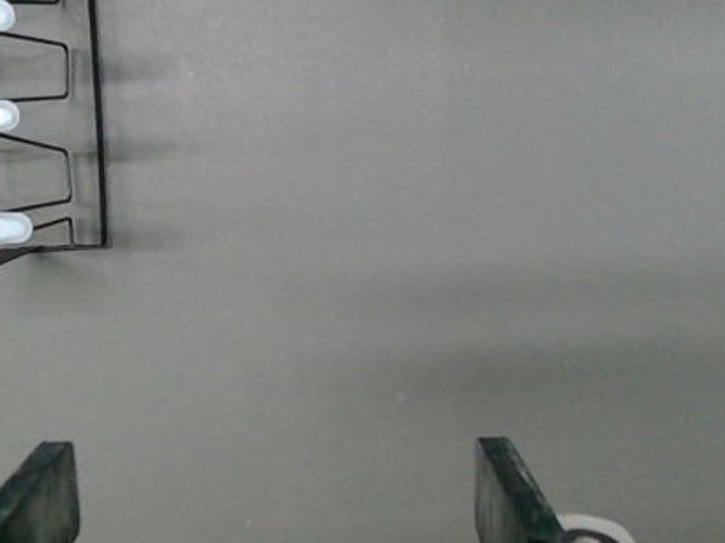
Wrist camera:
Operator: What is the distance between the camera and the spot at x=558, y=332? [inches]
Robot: I'd estimate 23.9 in.
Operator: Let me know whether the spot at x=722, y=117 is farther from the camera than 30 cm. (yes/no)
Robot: Yes
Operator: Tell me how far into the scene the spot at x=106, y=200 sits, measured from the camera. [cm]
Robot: Depth: 57.3 cm.
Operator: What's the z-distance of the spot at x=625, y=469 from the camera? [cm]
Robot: Close to 63.6 cm.
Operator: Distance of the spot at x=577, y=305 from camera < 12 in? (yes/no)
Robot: No
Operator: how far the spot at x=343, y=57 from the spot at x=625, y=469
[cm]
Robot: ~44.1 cm
